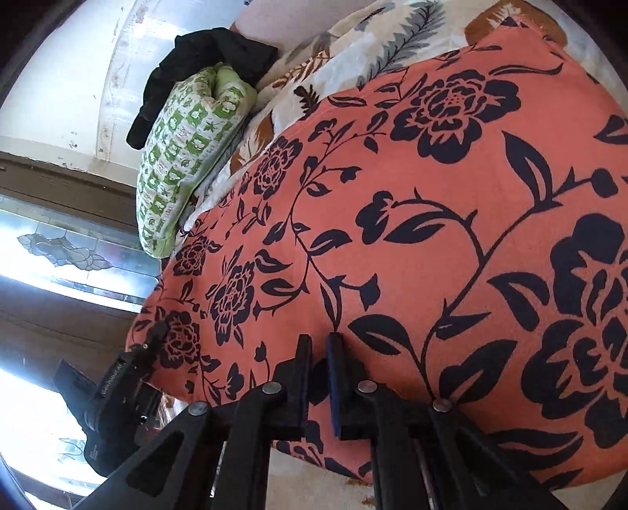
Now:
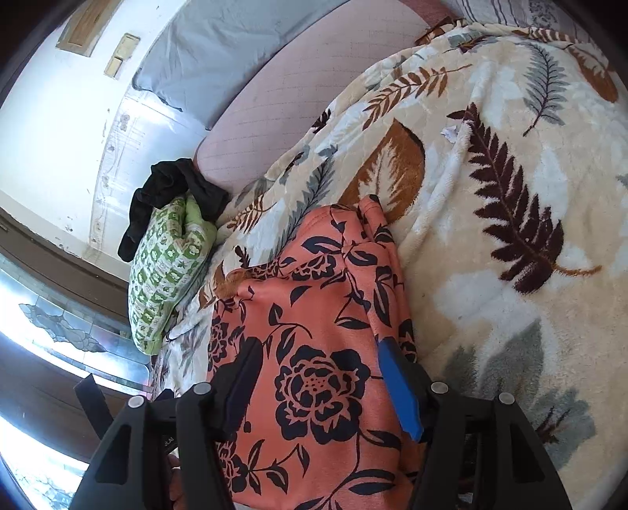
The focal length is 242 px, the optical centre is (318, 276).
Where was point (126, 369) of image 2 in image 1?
[135, 284]
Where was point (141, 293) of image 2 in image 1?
[152, 175]
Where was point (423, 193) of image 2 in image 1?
out of view
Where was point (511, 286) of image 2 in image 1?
out of view
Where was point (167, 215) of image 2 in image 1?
[193, 80]
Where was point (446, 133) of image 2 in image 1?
out of view
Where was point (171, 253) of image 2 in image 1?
[196, 114]
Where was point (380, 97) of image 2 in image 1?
out of view
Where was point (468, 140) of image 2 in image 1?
out of view
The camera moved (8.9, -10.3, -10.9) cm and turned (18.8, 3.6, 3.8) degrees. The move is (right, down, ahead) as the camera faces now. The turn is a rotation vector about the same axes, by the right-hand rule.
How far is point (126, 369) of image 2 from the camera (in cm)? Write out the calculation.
Match in image 1: (135, 284)
Lens distortion: too large to triangulate
Depth by eye ≈ 83.0 cm
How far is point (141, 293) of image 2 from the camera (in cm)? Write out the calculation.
Match in image 1: (152, 175)
Lens distortion: too large to triangulate
Depth by eye ≈ 52.7 cm
